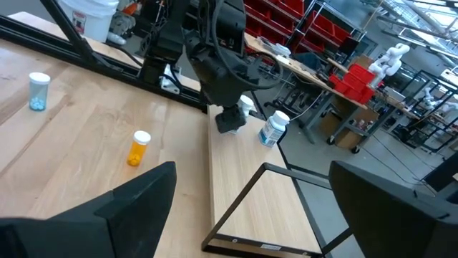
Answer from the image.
planar TCP move to the white cap located at (40, 79) (centimetres) = 31 left, 0 up
L/R of the small orange bottle w.r.t. gripper = left
